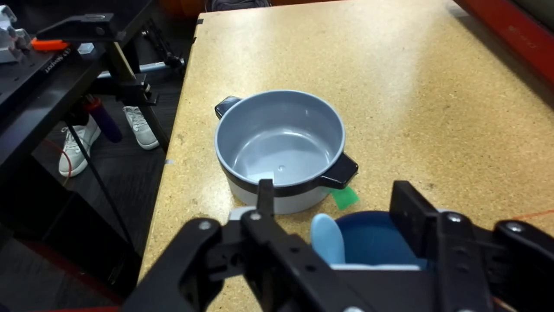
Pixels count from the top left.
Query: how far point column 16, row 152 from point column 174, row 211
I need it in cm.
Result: Approx. 14.7 cm
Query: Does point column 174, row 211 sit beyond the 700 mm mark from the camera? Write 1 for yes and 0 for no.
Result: 0
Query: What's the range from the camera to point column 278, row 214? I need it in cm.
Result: Approx. 31.0 cm
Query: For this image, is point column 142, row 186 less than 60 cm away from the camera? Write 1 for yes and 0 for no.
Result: 0
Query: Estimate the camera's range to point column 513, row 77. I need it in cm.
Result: Approx. 41.9 cm
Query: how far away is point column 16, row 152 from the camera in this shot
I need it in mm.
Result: Approx. 284 mm
